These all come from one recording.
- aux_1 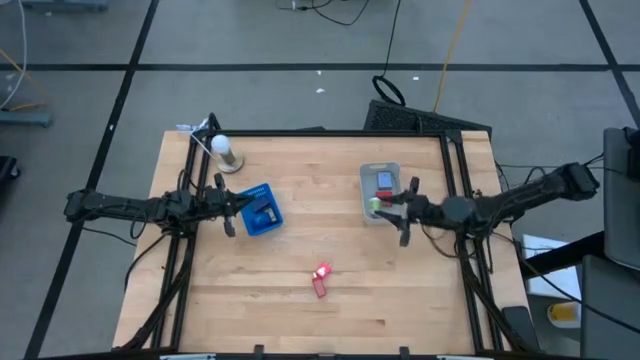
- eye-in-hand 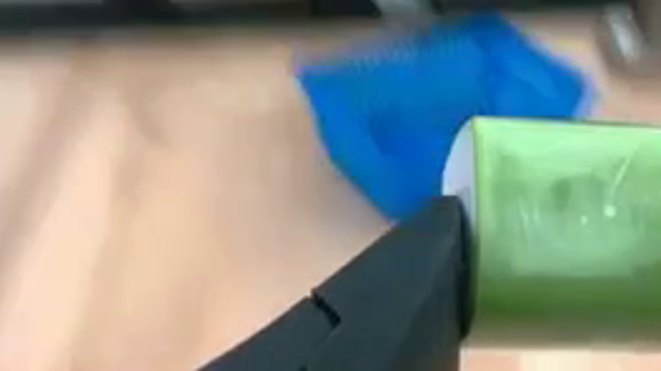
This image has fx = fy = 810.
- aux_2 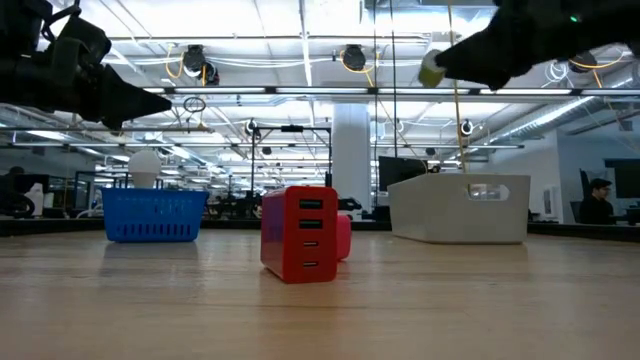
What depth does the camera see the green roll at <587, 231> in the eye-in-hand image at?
94 mm

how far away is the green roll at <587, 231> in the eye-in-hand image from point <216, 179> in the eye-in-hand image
430 mm

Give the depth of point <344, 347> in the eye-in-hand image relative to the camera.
69 mm

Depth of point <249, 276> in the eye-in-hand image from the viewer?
441 mm

